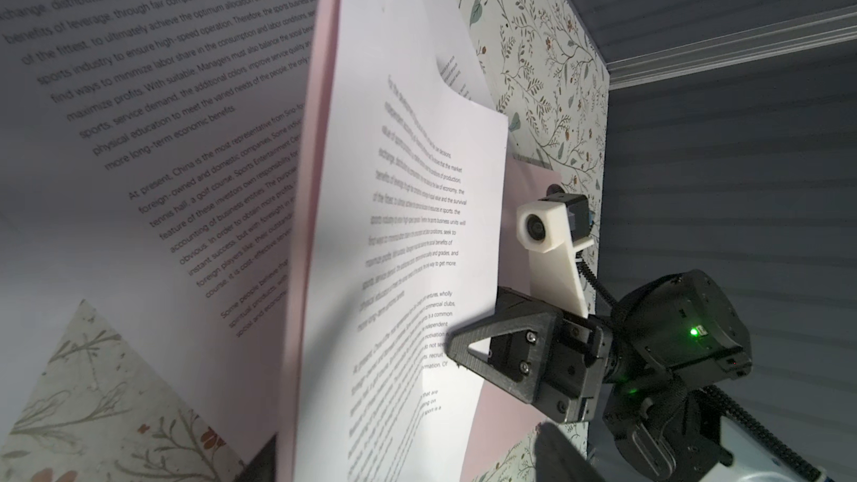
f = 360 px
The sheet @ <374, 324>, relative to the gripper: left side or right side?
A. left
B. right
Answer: A
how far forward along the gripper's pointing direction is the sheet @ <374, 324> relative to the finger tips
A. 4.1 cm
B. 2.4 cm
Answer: A
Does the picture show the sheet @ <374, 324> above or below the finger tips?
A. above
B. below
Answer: A
